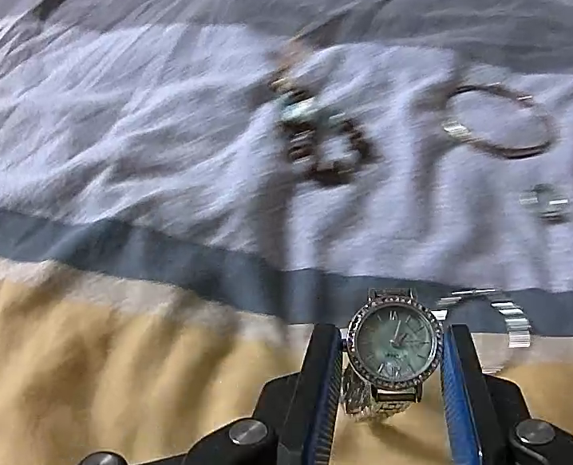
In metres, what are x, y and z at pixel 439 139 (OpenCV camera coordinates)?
(0.081, -0.050, 0.250)

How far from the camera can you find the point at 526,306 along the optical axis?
0.187 meters

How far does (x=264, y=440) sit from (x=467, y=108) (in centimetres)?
24.2

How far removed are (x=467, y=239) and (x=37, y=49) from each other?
1.052ft

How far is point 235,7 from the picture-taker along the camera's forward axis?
0.344 metres

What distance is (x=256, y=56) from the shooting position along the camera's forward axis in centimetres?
29.8

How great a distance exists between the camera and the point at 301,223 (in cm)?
21.5

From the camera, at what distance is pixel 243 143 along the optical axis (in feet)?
0.803

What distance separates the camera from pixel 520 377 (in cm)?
16.7

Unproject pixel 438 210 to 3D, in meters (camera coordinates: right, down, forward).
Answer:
(0.070, -0.010, 0.220)

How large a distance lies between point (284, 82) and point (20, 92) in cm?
17.6

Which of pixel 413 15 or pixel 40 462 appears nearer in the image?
pixel 40 462

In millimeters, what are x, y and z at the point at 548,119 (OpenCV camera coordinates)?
(157, -69, 262)

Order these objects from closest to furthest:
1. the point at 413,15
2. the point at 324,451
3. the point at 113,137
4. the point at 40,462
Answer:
the point at 324,451, the point at 40,462, the point at 113,137, the point at 413,15

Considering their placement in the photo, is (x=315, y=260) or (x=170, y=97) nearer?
(x=315, y=260)

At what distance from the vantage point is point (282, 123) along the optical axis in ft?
0.836

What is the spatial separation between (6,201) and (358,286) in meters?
0.179

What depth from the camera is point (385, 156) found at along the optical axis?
0.241 m

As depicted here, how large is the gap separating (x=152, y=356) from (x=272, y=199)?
88mm

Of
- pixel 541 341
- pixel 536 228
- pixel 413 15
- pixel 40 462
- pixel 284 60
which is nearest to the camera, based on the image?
pixel 40 462

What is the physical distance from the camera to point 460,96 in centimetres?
27.5

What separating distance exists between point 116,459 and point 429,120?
0.236 meters

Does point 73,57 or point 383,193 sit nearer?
point 383,193
